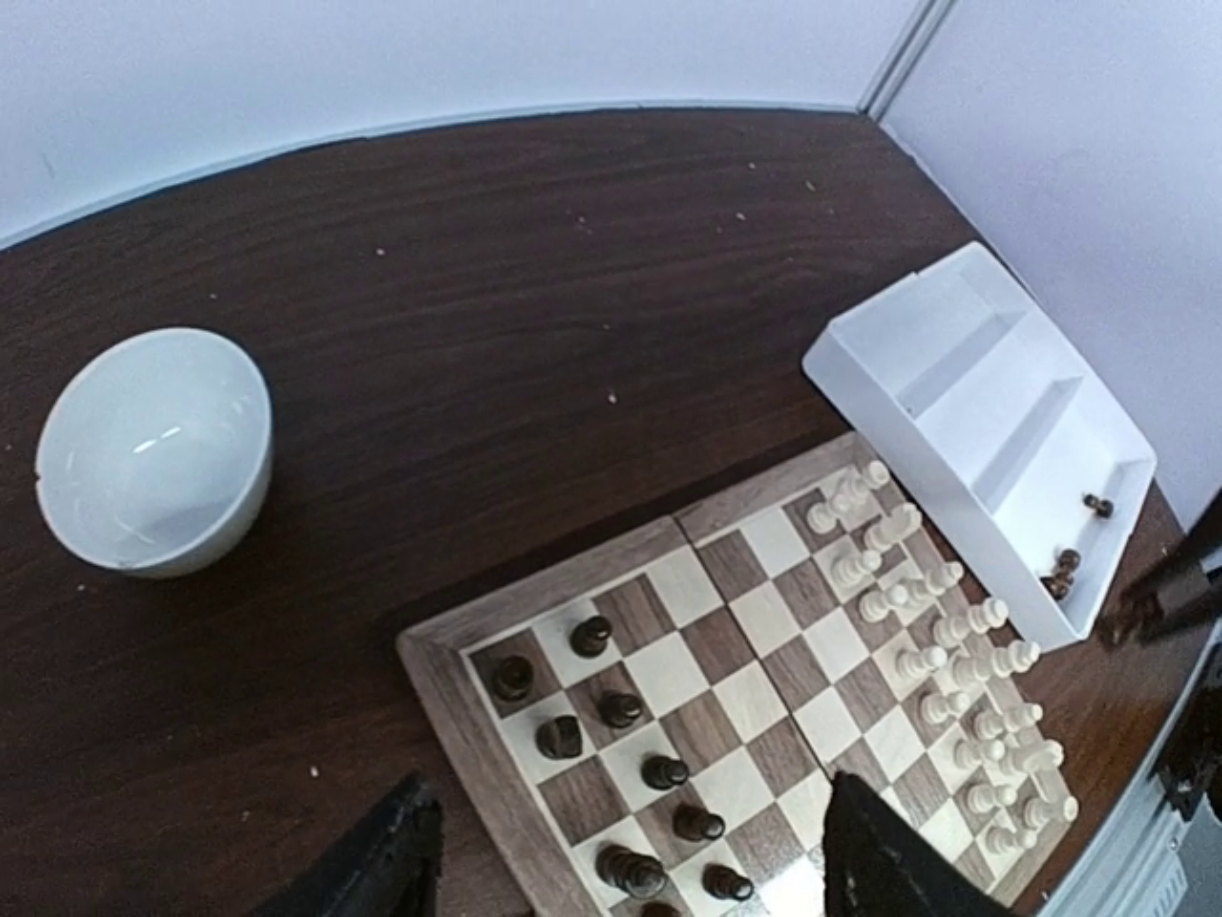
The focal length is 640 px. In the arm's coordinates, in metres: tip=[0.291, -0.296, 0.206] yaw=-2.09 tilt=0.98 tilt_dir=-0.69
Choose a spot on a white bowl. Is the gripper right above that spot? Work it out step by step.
White bowl: at (153, 449)
Going straight down, the gripper lands at: (526, 812)
Offset right in the picture ~ -0.202 m
Offset up in the picture ~ 0.137 m
Picture right, in the arm's axes = (cos(yaw), sin(yaw)) = (cos(-2.09), sin(-2.09)) = (-0.496, -0.868)
Picture up, in the arm's axes = (-sin(yaw), cos(yaw)) = (0.868, -0.496)
Move = offset right * picture right + offset up * picture up = -0.202 * (-0.496, -0.868) + 0.137 * (0.868, -0.496) = (0.219, 0.107) m
Goal = tip + move = (0.291, -0.296) + (0.219, 0.107) = (0.510, -0.189) m
Length of the move = sqrt(0.219**2 + 0.107**2) = 0.244 m
Lined up (within 0.02 m)? 0.244 >= 0.02, so no
